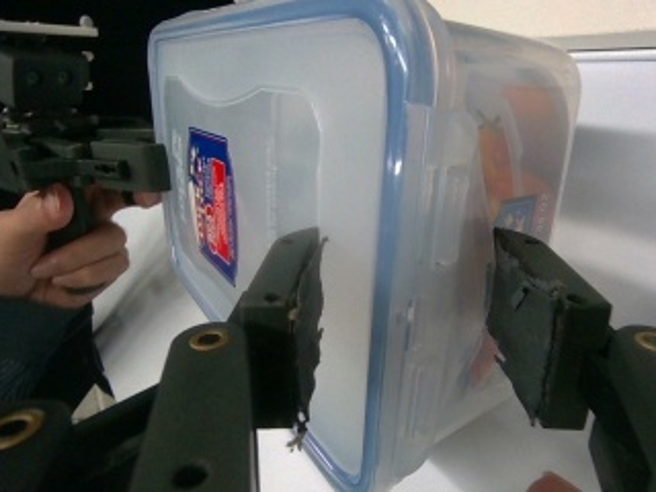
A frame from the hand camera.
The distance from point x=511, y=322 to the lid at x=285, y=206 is 0.08 m.
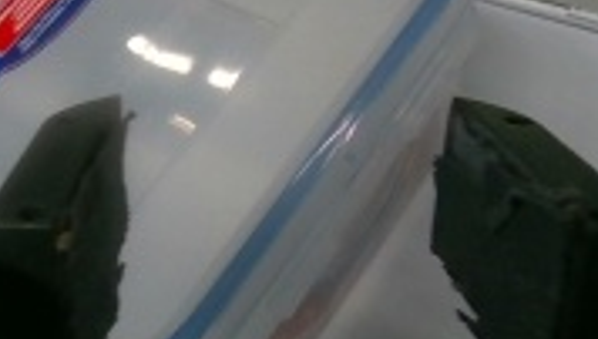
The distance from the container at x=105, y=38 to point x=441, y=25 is 0.08 m.
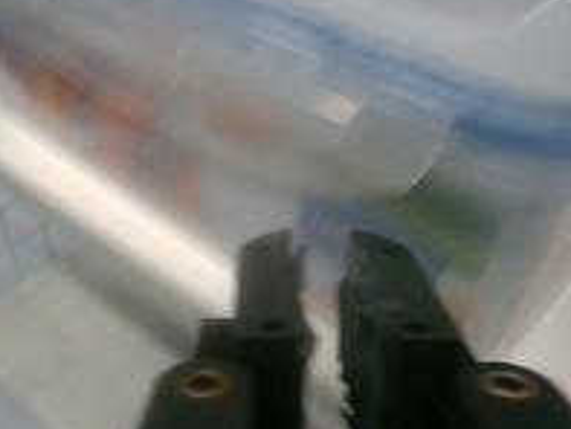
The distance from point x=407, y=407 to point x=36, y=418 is 0.30 m.
